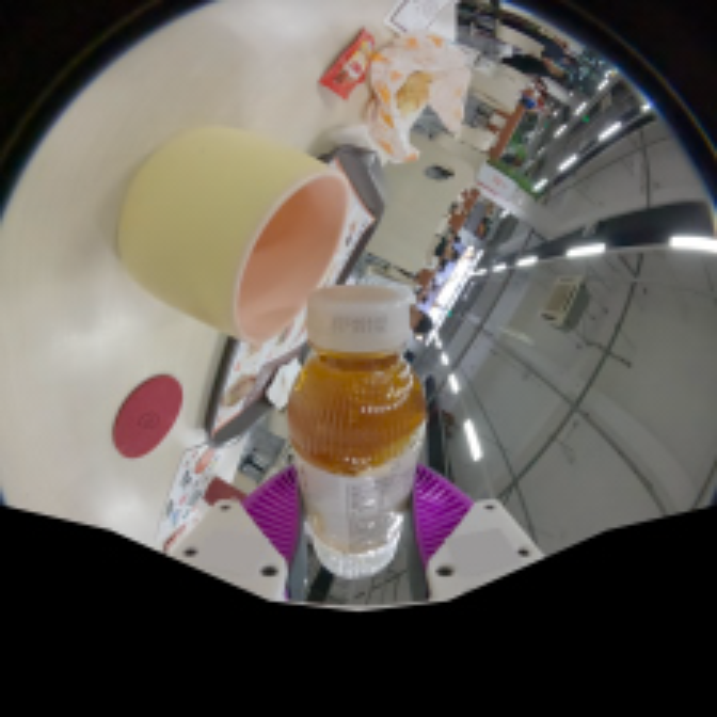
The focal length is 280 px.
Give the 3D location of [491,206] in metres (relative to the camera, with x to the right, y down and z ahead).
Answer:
(3.711, -4.235, 6.353)

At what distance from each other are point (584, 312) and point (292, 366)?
15.720ft

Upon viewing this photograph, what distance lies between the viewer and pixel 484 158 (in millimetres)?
1550

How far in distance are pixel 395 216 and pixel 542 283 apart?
20.376 feet

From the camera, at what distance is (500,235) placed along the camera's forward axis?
21.995 ft

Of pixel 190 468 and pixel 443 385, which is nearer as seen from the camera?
pixel 190 468

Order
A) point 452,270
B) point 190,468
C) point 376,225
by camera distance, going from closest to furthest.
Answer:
point 190,468, point 376,225, point 452,270

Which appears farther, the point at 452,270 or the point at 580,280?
the point at 452,270

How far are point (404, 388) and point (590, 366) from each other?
452.2 cm

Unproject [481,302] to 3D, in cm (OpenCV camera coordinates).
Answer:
(363.9, -163.3, 763.4)

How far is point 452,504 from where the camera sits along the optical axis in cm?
10.0

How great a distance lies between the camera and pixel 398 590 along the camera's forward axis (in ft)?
12.754

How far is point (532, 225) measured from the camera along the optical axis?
5.289 metres

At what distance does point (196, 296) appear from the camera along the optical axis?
3.30 inches

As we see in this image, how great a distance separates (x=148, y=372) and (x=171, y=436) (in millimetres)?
110

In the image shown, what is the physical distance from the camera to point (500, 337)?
6.140 meters

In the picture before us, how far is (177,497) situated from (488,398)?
20.128 feet

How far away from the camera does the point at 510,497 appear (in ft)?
11.235

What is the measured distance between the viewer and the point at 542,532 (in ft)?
7.935

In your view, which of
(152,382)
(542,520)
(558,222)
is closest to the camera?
(152,382)

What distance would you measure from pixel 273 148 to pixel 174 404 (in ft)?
0.785

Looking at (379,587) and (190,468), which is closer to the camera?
(190,468)

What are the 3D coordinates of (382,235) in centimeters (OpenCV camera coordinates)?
(5.8, -30.1, 64.2)
